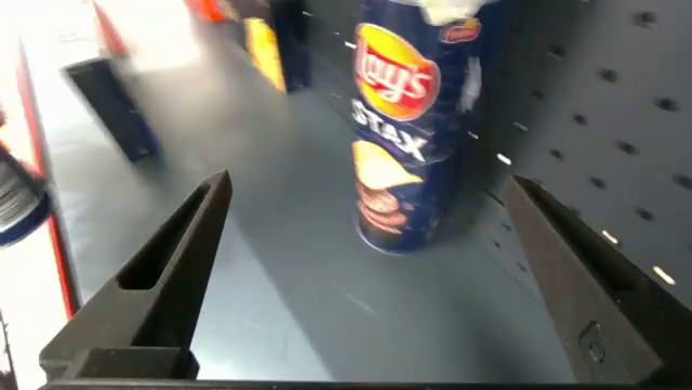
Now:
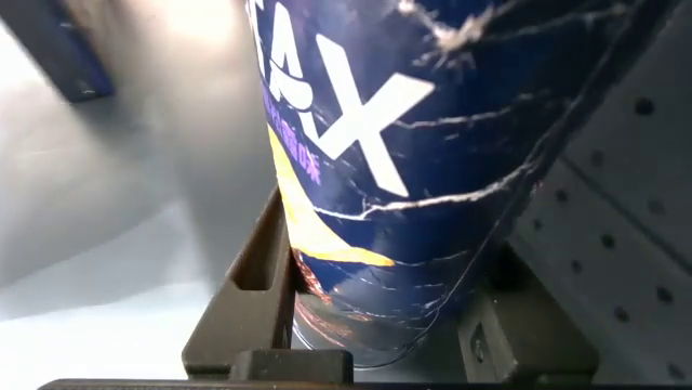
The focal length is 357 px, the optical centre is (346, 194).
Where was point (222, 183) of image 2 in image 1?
[253, 200]
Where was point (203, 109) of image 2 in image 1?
[227, 153]
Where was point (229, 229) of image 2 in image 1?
[265, 227]
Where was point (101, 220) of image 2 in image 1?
hidden
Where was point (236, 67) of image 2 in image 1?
[241, 120]
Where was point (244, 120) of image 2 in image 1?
[257, 157]
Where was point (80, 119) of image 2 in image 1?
[141, 172]
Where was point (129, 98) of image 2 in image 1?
[170, 152]
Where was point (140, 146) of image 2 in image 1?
[190, 184]
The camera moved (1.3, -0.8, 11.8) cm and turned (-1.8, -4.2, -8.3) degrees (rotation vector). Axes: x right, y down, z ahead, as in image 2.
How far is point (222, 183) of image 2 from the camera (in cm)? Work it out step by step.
Same point in image 1: (253, 200)
Lens distortion: small
Corrected for the turn = (253, 200) rotated by (1.8, 4.2, 8.3) degrees = (281, 177)
Shift in x = 281 - 222 = 59 px
Pixels from centre = 281 - 346 = -65 px
Depth = (focal length * move right - pixels from centre * move ahead) / shift = (357 * 1.3 - (-65) * 11.8) / 59 = (464.1 - (-767)) / 59 = 1231.1 / 59 = 20.9 cm
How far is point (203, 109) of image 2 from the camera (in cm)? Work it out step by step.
Same point in image 1: (227, 153)
Lens distortion: small
Corrected for the turn = (227, 153) rotated by (1.8, 4.2, 8.3) degrees = (263, 128)
Shift in x = 263 - 203 = 60 px
Pixels from centre = 263 - 346 = -83 px
Depth = (focal length * move right - pixels from centre * move ahead) / shift = (357 * 1.3 - (-83) * 11.8) / 60 = (464.1 - (-979.4)) / 60 = 1443.5 / 60 = 24.1 cm
